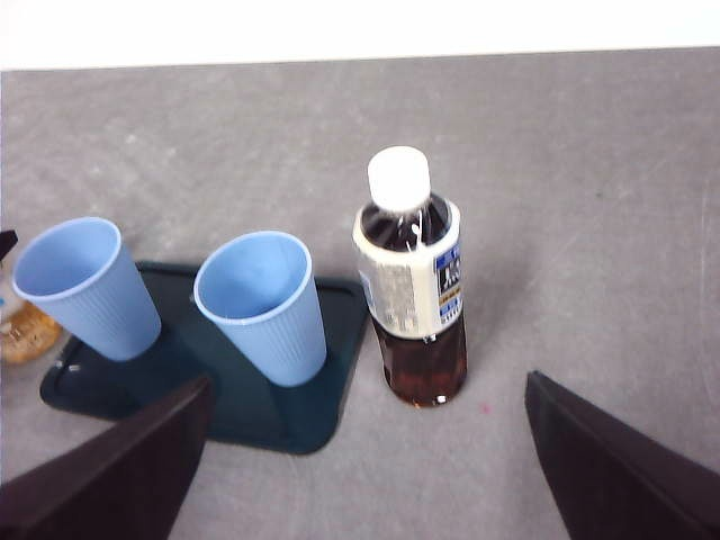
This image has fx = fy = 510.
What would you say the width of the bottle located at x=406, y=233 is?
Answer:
Roughly 0.056 m
